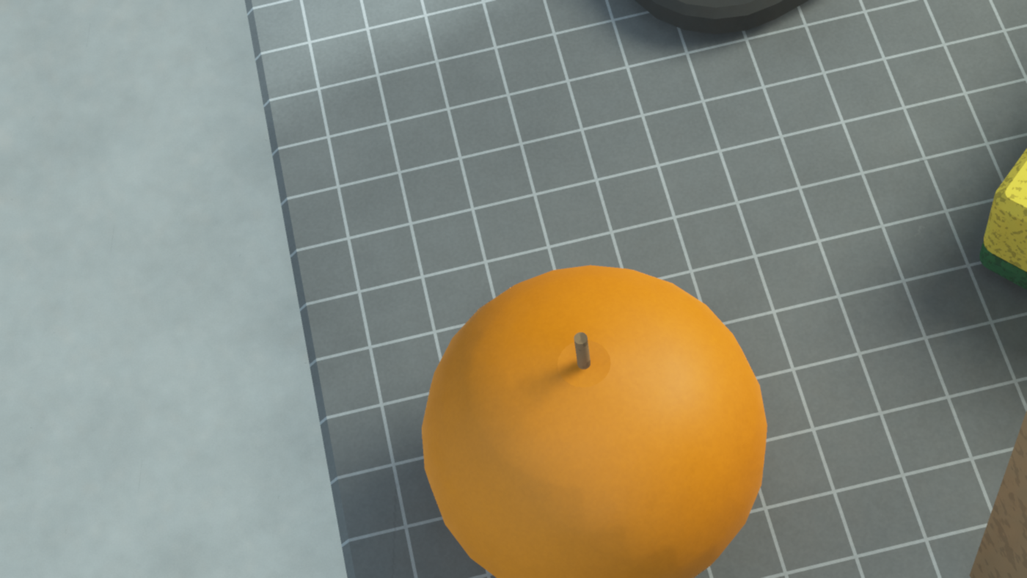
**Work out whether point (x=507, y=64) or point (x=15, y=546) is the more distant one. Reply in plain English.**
Probably point (x=15, y=546).

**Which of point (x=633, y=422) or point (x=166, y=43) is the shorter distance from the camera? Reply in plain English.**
Point (x=633, y=422) is closer to the camera.

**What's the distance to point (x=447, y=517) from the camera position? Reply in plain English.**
Roughly 0.356 m from the viewpoint.

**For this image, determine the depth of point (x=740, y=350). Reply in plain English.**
About 0.358 m.

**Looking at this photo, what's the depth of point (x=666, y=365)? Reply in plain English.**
Point (x=666, y=365) sits about 0.339 m away.

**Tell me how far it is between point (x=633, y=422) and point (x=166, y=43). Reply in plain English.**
Approximately 1.172 m.

